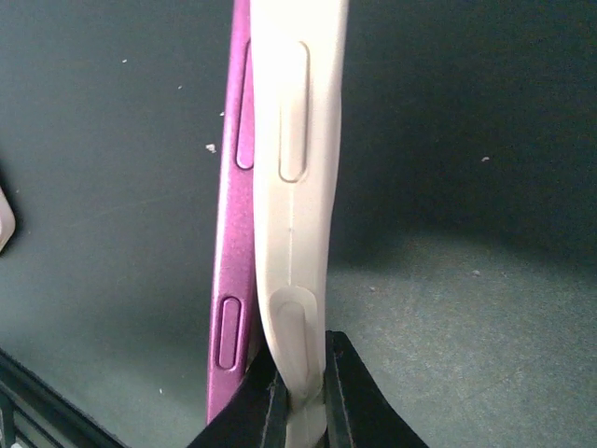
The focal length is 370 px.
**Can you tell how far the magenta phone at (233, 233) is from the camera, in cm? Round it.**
7

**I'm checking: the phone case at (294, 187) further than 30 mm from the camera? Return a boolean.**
True

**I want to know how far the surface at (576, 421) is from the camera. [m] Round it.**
0.12

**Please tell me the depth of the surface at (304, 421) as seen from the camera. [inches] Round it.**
3

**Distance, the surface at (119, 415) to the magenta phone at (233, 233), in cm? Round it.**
27

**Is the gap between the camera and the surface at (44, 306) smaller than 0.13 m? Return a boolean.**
False

